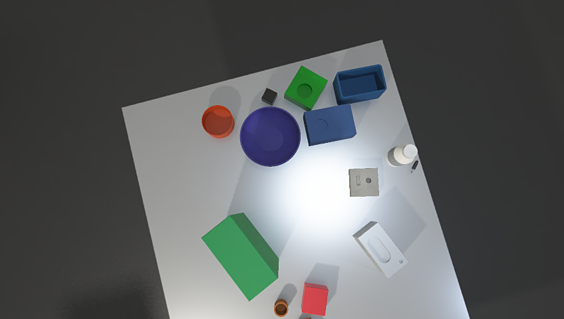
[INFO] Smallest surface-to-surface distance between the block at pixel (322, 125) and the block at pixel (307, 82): 0.7 cm
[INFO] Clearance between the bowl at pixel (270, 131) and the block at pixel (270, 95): 1.3 cm
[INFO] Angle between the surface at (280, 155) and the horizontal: 30°
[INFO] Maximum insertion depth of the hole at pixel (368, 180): 1.1 cm
